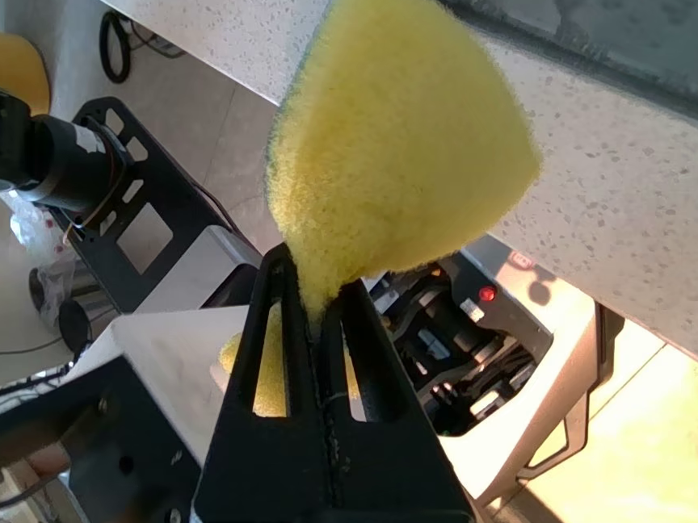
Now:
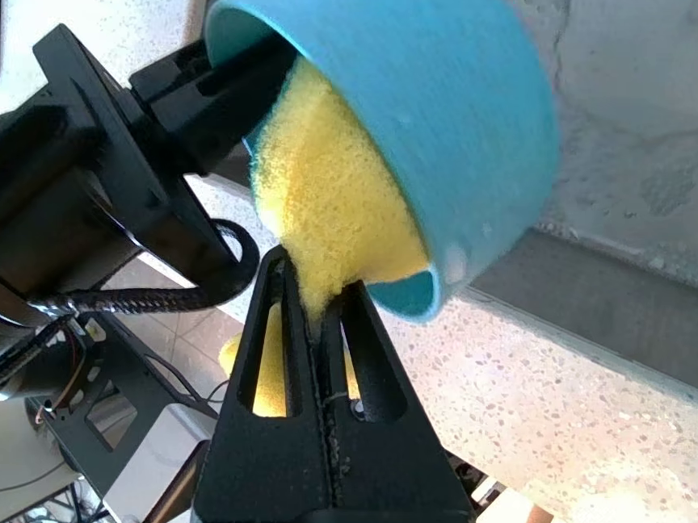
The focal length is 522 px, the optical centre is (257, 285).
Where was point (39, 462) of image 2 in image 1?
[36, 336]
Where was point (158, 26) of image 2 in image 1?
out of view
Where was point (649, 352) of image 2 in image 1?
out of view
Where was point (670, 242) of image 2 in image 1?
out of view
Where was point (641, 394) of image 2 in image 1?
out of view
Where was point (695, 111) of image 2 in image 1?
out of view
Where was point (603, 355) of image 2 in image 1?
out of view
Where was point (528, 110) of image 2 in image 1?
out of view
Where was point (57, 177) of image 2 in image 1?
out of view
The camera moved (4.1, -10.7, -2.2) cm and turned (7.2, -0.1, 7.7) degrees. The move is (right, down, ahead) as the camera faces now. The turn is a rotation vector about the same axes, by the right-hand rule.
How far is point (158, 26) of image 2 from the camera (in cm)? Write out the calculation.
Match in image 1: out of view, so can't triangulate
Depth by eye ≈ 42.5 cm
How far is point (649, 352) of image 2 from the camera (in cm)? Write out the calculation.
Match in image 1: out of view, so can't triangulate
Depth by eye ≈ 29.3 cm
